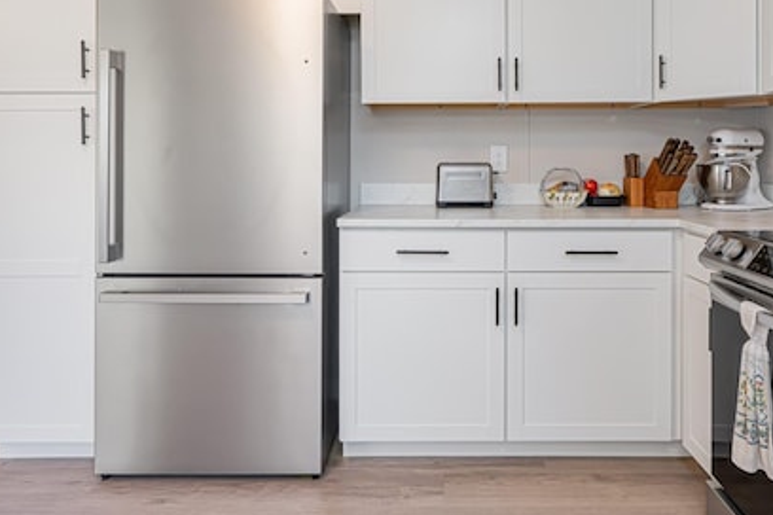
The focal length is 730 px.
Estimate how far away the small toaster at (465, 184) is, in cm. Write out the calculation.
Opposite edges: (435, 184), (494, 184)
Real size ≈ 25.9 cm
Apparent size = 494 - 435 = 59 px
Distance from the camera = focal length · real size / apparent size = 730 · 25.9 / 59 = 320.5 cm
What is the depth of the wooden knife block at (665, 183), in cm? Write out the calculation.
Opposite edges: (657, 159), (657, 209)
Real size ≈ 21.6 cm
Apparent size = 209 - 159 = 50 px
Distance from the camera = focal length · real size / apparent size = 730 · 21.6 / 50 = 315.4 cm
